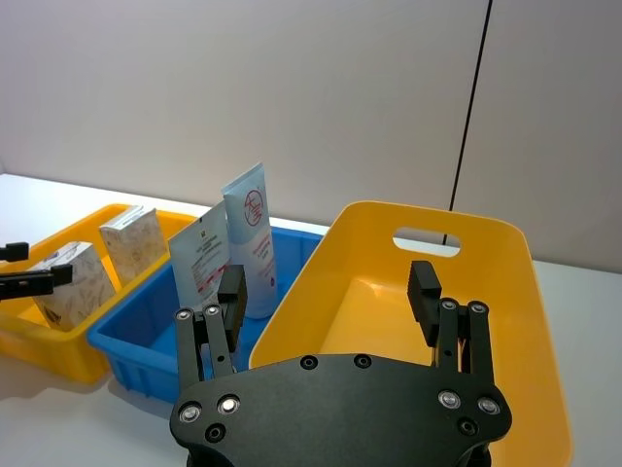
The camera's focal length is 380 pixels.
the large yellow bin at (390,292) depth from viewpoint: 51 cm
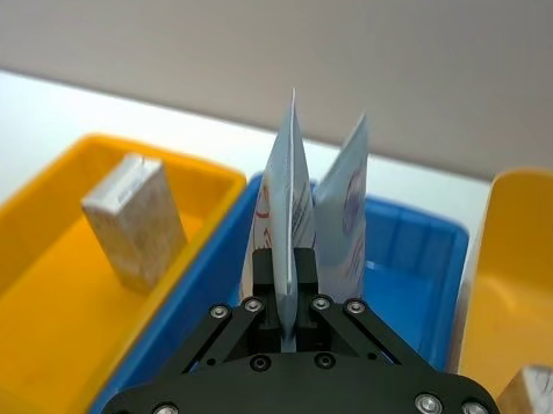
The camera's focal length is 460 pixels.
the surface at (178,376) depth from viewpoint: 12 cm
